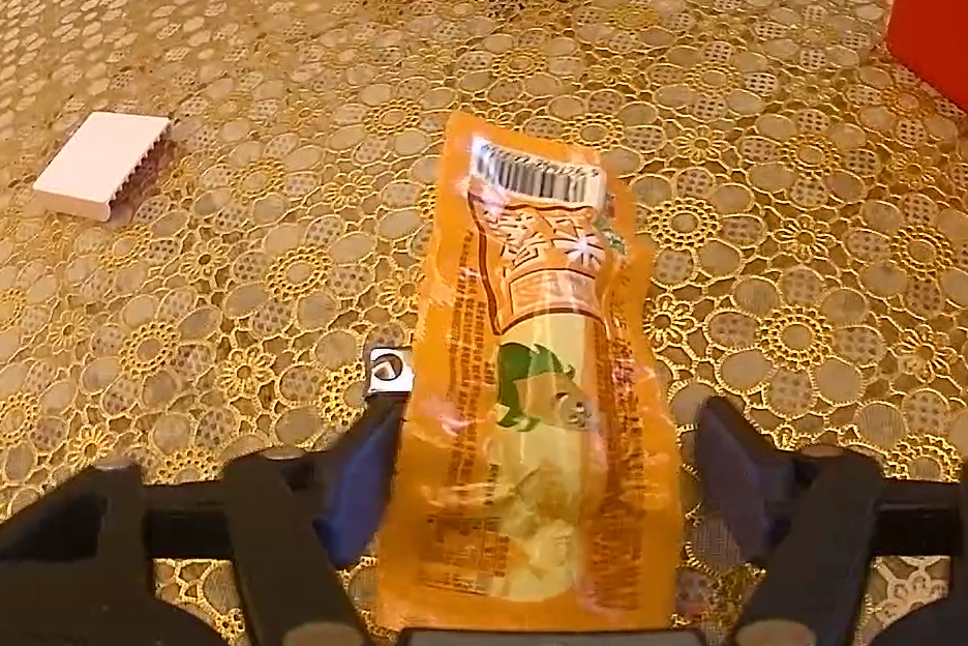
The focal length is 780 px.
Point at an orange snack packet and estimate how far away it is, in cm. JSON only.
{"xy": [534, 507], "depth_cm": 12.6}
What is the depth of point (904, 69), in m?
0.248
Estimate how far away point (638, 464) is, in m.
0.131
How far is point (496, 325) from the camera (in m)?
0.141
